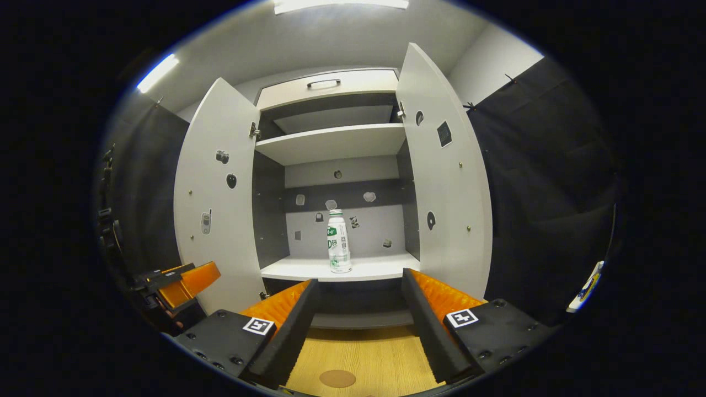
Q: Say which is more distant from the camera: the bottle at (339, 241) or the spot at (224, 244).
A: Probably the bottle at (339, 241).
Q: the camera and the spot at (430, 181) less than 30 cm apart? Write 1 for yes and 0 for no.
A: 0
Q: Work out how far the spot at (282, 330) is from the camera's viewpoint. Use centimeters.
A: Roughly 6.5 cm.
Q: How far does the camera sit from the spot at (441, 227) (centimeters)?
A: It's 32.4 cm away.
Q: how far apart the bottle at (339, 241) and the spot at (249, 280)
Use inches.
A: The distance is about 13.0 in.
